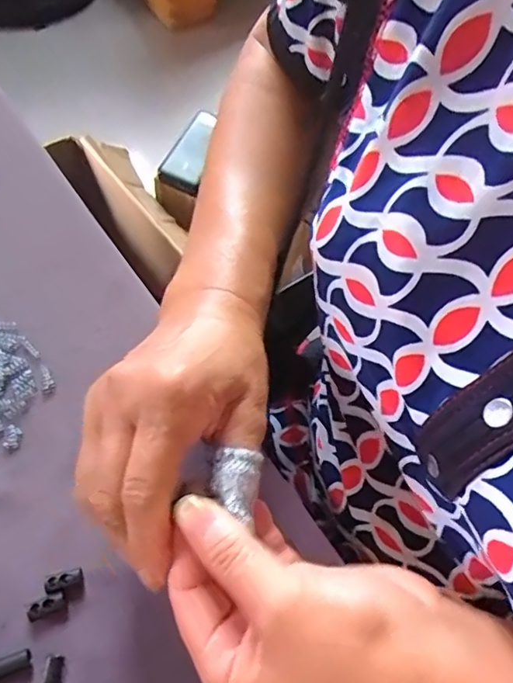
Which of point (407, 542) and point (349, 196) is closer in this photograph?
point (349, 196)

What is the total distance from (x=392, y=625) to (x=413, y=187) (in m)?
0.157

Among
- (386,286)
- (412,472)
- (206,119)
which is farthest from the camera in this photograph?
(206,119)

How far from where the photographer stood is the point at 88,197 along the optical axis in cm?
87.4

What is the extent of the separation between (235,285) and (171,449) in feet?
0.336

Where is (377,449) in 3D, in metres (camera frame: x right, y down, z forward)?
(0.063, 0.056, 0.274)

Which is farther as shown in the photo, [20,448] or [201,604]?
[20,448]

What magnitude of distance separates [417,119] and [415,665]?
19.4 centimetres

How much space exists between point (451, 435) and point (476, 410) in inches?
0.59

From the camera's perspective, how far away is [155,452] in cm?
20.6

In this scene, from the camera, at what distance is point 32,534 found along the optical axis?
0.285m

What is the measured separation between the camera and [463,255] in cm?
19.9

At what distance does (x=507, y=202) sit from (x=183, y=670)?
24.4 centimetres

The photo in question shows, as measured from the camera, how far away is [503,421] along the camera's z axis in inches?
7.29

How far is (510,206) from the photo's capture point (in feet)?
0.610

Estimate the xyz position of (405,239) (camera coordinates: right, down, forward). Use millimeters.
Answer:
(57, -39, 211)

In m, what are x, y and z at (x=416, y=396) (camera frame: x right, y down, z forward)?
(0.065, 0.022, 0.217)

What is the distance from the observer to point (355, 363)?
0.835 ft

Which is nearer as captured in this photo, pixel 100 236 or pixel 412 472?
pixel 412 472

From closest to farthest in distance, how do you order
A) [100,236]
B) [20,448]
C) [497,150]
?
[497,150], [20,448], [100,236]

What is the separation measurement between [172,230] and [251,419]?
2.235 ft

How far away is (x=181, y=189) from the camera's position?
89.4 centimetres

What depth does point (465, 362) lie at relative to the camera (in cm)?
20.1
